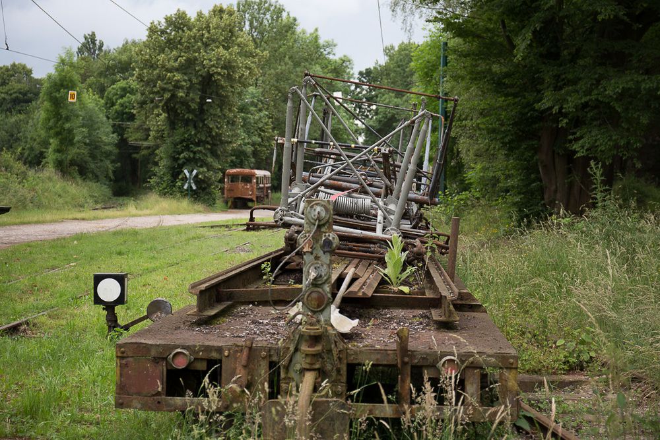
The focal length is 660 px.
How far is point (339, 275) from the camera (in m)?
5.469
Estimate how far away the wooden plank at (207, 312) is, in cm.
431.6
